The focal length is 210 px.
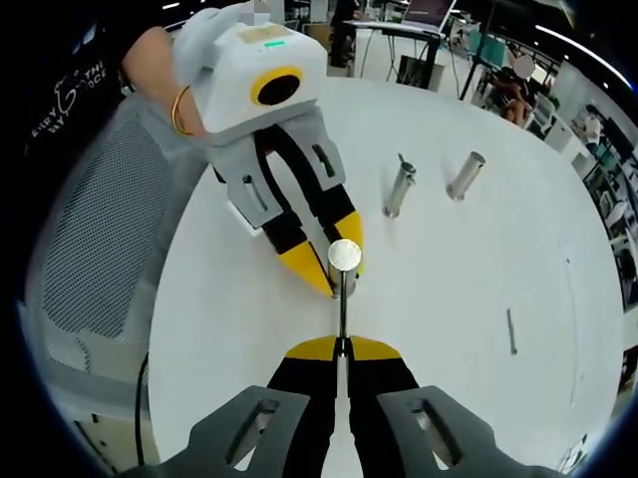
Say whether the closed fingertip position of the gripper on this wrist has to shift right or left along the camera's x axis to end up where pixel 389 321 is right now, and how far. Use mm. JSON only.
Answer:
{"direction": "right", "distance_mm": 43}

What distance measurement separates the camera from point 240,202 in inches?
4.64

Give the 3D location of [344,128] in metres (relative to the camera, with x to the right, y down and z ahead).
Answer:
(0.018, -0.170, 0.281)

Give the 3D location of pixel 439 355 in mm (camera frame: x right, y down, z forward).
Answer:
(91, 96, 146)

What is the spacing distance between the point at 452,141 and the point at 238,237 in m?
0.350

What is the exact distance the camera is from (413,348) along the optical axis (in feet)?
0.492

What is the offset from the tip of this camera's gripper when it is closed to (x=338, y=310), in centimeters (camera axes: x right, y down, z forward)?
(0.1, -0.8, 4.0)

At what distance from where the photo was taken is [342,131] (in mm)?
278

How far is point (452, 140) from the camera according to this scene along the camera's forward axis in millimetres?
289

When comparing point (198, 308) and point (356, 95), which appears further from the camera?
point (356, 95)

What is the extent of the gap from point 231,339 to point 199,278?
67mm

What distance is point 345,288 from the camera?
0.424 feet

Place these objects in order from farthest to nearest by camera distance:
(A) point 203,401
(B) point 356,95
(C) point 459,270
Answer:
1. (B) point 356,95
2. (C) point 459,270
3. (A) point 203,401

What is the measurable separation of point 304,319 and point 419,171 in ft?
0.715

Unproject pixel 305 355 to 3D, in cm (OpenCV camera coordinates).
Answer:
(-1.2, 4.8, 8.2)

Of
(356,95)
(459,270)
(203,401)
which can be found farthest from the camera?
(356,95)

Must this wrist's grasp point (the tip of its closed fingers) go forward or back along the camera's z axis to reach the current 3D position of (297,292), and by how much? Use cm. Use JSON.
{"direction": "forward", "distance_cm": 4.6}

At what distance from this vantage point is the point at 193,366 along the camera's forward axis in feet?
0.438

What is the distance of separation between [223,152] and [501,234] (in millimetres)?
299

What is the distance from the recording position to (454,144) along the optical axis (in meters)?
0.283

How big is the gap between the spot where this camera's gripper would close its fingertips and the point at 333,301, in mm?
45

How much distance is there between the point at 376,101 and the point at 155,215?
42.5 cm

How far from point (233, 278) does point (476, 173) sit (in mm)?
269

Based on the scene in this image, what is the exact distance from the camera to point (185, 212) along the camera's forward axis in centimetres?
20.7

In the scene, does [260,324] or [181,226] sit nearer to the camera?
[260,324]

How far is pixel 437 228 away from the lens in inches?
8.02
